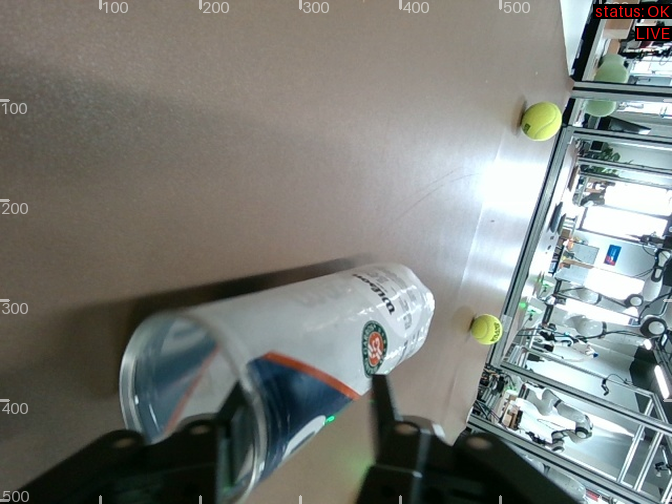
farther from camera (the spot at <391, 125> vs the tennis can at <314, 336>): spot at <391, 125>
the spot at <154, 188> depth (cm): 16.0
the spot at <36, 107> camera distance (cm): 12.0
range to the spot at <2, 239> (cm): 12.2
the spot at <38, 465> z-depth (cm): 15.2
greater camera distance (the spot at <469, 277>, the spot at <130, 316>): spot at <469, 277>
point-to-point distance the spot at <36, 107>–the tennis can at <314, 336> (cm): 12.8
